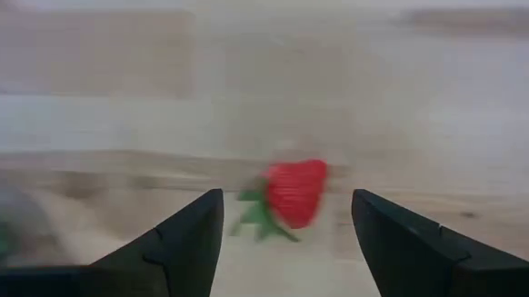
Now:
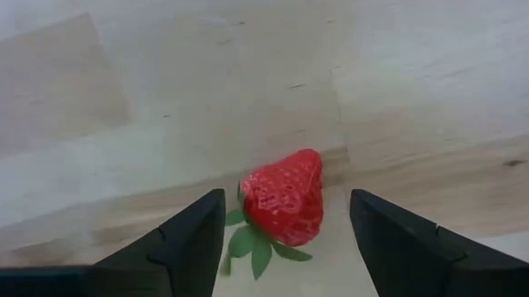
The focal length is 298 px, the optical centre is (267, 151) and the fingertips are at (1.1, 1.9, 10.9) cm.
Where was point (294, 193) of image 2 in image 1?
[304, 189]
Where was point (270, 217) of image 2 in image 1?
[281, 201]
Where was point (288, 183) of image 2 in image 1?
[301, 180]
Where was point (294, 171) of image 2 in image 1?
[307, 173]
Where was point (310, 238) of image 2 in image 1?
[305, 225]
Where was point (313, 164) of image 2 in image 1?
[322, 172]
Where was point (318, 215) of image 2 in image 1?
[315, 211]
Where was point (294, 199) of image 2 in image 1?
[303, 193]
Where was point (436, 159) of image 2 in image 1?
[415, 195]
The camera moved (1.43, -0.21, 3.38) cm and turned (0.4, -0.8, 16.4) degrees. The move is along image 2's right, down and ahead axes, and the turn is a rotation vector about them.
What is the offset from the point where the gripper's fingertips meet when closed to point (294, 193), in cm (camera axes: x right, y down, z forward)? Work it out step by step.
In image 1: (304, 189)
Lens distortion: small
With the camera's turn undone = (304, 189) rotated by (-0.4, 0.8, -16.4) degrees = (318, 179)
Disparity in x = 318 - 294 = 24 px
Pixels from centre = 318 - 267 = 51 px
Depth = (focal length * move right - pixels from centre * move ahead) / disparity = (298 * 1.43 - 51 * 3.38) / 24 = (426.14 - 172.38) / 24 = 253.76 / 24 = 10.6 cm
Right of the camera = (x - centre x) * depth / focal length = (294 - 267) * 10.6 / 298 = 1.0 cm
Down from the camera = (y - centre y) * depth / focal length = (193 - 151) * 10.6 / 298 = 1.5 cm
From the fingertips = (right, down, depth) - fingertips = (1.0, 1.5, 10.6) - (1.1, 1.9, 10.9) = (-0.1, -0.4, -0.3) cm
Between the fingers? yes
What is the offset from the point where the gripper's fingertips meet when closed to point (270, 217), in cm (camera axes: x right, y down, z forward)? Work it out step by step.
In image 1: (281, 201)
Lens distortion: small
With the camera's turn undone = (281, 201) rotated by (-0.4, 0.8, -16.4) degrees = (299, 197)
Disparity in x = 299 - 270 = 29 px
Pixels from centre = 299 - 267 = 32 px
Depth = (focal length * move right - pixels from centre * move ahead) / disparity = (298 * 1.43 - 32 * 3.38) / 29 = (426.14 - 108.16) / 29 = 317.98 / 29 = 11.0 cm
Right of the camera = (x - centre x) * depth / focal length = (270 - 267) * 11.0 / 298 = 0.1 cm
Down from the camera = (y - centre y) * depth / focal length = (217 - 151) * 11.0 / 298 = 2.4 cm
From the fingertips = (right, down, depth) - fingertips = (0.1, 2.4, 11.0) - (1.1, 1.9, 10.9) = (-1.0, 0.5, 0.1) cm
Between the fingers? yes
